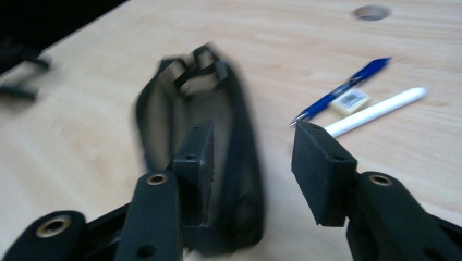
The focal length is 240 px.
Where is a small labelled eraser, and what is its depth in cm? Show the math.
Pixel: (352, 100)
Edges: (337, 111), (364, 93)
Apparent span = sqrt((364 - 337)^2 + (111 - 93)^2) = 32 px
Real span: about 3.4 cm
Depth = focal length * real span / apparent span = 240 * 3.4 / 32 = 25.5 cm
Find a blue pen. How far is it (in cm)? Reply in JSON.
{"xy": [376, 65], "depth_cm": 26.5}
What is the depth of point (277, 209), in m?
0.193
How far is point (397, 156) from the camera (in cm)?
20.3
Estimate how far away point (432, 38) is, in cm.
29.0
